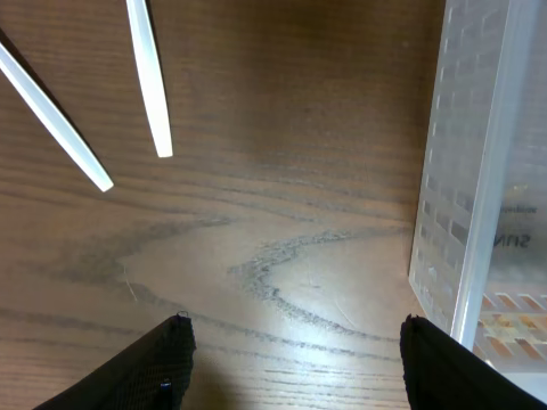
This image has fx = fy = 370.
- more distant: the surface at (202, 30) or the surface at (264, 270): the surface at (264, 270)
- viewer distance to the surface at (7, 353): 237 millimeters
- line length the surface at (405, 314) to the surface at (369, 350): 32 millimeters
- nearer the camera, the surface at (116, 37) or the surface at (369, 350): the surface at (116, 37)
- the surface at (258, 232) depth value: 213 millimeters
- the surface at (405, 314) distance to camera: 222 millimeters
